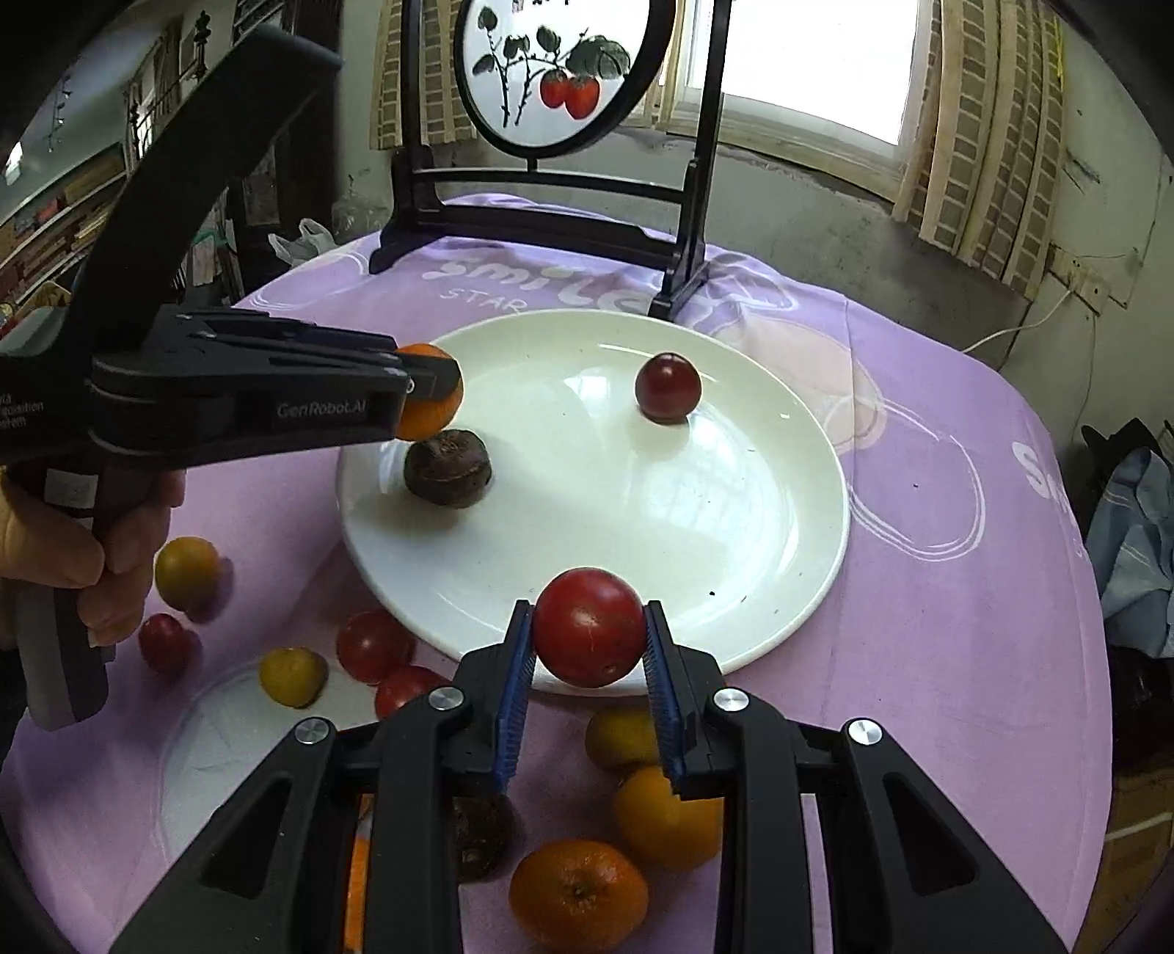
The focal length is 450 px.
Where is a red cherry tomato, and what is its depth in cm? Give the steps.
Location: (588, 617)
Edges: (532, 628), (645, 628)
Apparent size = 645 - 532 = 113 px
Real size: about 2.9 cm
Distance from the camera = focal length * real size / apparent size = 450 * 2.9 / 113 = 11.5 cm
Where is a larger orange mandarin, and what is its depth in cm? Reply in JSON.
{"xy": [580, 886], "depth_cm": 9.5}
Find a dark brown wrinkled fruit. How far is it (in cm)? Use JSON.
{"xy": [446, 468], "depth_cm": 19.9}
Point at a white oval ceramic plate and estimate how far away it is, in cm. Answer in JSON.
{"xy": [719, 514], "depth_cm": 22.0}
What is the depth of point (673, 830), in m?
0.108
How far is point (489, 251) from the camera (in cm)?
44.2
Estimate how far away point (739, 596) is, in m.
0.186
